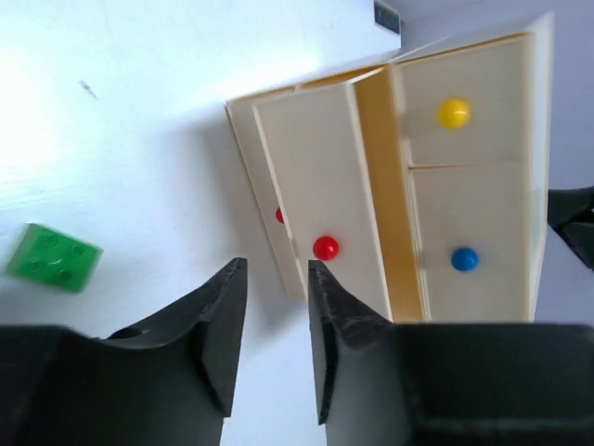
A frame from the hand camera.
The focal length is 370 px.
Question: Sideways bump of the blue knob at x=465, y=259 with the gripper: trailing edge is left or right, camera view?
Answer: left

Question: A lid slides in horizontally and hides the red knob at x=327, y=248 only after hiding the blue knob at x=465, y=259. From which side of the image does it enter: right or left?
Answer: right

Question: Seen from the camera, would moving leftward make the gripper's sideways miss of the smaller green lego at x=50, y=257 worse?
Answer: no

Question: Would a person facing the camera need to reach to their right to get the drawer at x=467, y=206?
Answer: no

Question: Suppose the image is a map with north at the top. Is the yellow knob at x=455, y=111 north of the smaller green lego at x=50, y=257?
Answer: yes

Question: If the red knob at x=327, y=248 got shoved away from the smaller green lego at x=50, y=257, would it move to the right from the camera's view?
Answer: yes

